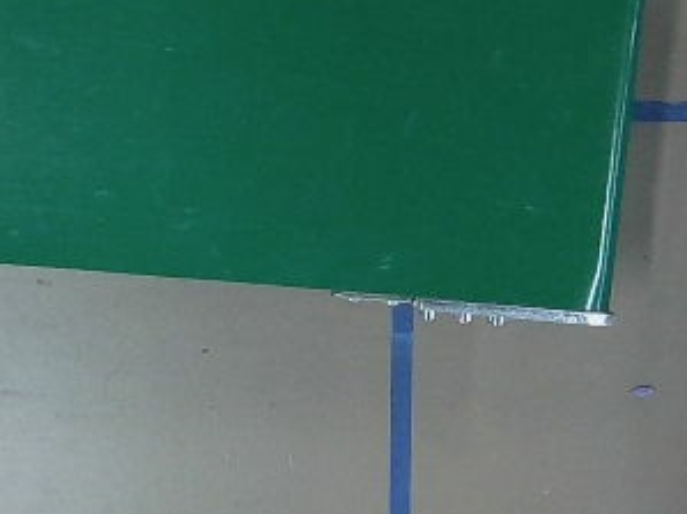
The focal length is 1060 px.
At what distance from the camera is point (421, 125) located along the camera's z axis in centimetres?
42.1

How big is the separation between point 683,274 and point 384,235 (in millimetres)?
166

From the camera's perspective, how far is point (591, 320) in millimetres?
430

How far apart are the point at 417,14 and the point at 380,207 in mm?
76

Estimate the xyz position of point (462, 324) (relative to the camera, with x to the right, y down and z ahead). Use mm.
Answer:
(56, 32, 501)

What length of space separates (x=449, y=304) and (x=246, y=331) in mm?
113

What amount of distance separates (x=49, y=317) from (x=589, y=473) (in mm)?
267

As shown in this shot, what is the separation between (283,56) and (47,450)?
223mm

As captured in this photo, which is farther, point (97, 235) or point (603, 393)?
point (603, 393)

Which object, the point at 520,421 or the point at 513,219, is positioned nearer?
the point at 513,219

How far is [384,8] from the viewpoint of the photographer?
0.416 metres

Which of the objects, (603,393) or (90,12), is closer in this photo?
(90,12)

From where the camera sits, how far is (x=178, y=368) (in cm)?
49.7

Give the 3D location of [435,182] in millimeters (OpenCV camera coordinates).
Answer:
(36, -30, 423)

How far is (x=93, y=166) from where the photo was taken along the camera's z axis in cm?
41.6

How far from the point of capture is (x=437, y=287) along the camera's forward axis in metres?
0.425

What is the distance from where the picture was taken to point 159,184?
417mm

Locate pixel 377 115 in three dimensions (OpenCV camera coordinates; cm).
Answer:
(1.3, -5.6, 42.0)

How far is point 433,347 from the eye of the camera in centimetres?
50.2

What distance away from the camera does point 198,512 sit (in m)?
0.504
